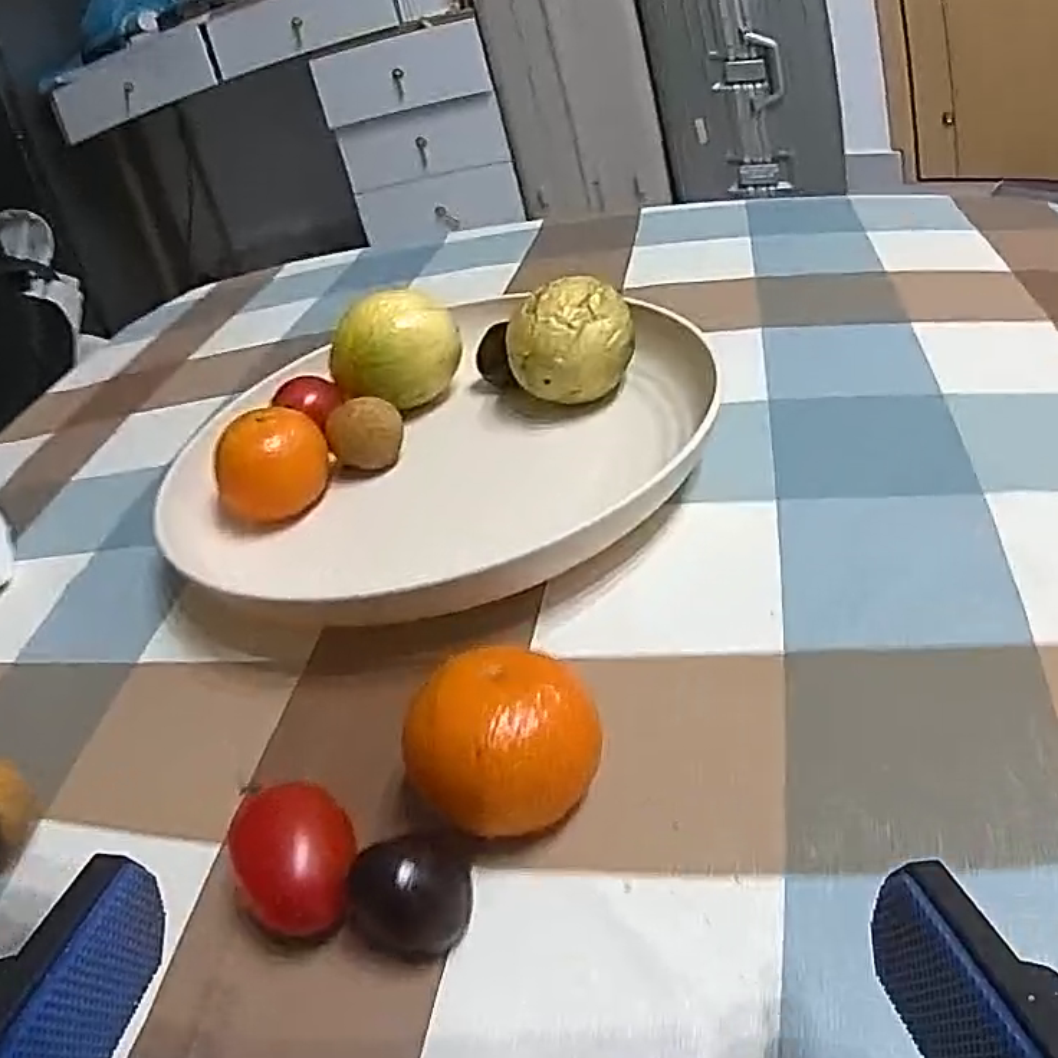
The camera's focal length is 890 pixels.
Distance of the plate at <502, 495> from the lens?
28.5 cm

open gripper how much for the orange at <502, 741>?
4.0 cm

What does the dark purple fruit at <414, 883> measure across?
2.4 cm

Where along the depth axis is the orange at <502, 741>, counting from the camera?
16.8 cm

